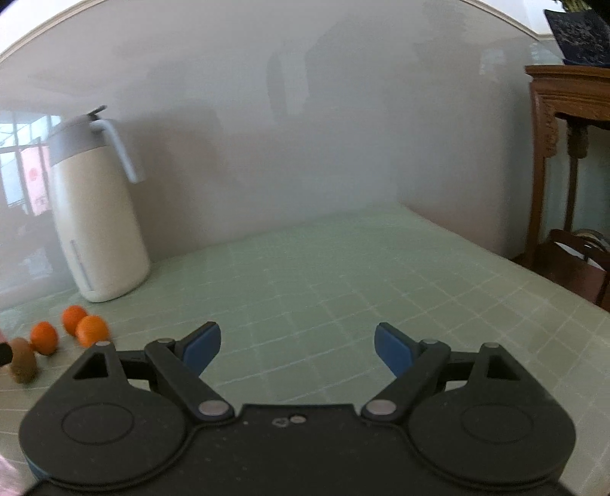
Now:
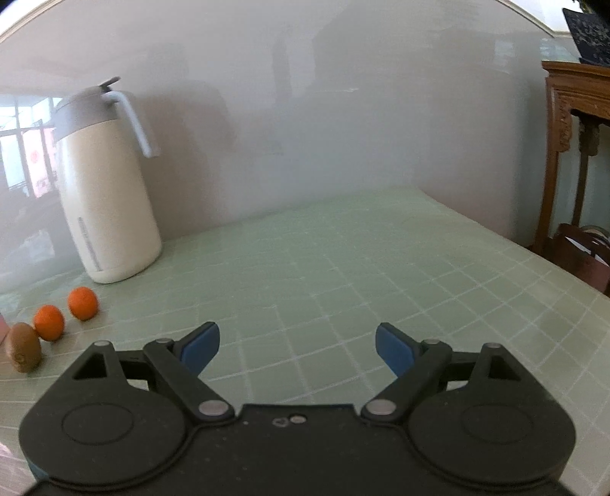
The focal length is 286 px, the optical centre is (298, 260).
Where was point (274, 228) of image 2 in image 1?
[257, 249]
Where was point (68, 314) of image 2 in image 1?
[62, 330]
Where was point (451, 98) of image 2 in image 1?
[434, 111]
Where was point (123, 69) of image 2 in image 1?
[112, 95]
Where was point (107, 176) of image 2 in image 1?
[97, 201]
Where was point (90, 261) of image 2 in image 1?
[82, 282]
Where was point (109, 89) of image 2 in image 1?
[97, 117]
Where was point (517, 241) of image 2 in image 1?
[506, 253]
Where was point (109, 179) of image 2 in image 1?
[99, 204]
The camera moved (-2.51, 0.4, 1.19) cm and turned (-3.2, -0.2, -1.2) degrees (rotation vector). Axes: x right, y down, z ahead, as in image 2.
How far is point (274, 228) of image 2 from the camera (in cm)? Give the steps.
In image 1: (257, 249)
Lens distortion: small
Corrected for the turn = (257, 249) rotated by (3.2, 0.2, 1.2) degrees = (258, 232)
Disparity in x = 258 − 274 = -16 px
Pixels from centre = 258 − 298 = -40 px
Depth = (focal length × move right − pixels from centre × move ahead) / disparity = (286 × (-2.51) − (-40) × 1.19) / (-16) = (-717.86 − (-47.6)) / (-16) = -670.26 / (-16) = 41.9 cm
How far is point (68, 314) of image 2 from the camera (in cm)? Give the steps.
In image 1: (62, 330)
Lens distortion: too large to triangulate
Estimated depth ≈ 27.9 cm
